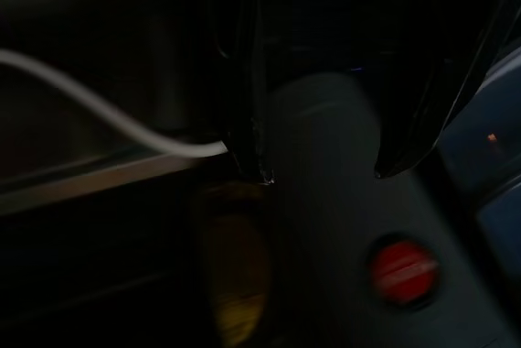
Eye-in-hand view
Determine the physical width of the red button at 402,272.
4.3 centimeters.

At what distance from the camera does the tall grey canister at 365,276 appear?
21.5 centimeters.

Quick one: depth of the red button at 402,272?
21.2 centimeters.

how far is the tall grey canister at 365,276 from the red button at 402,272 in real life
2.2 centimeters.

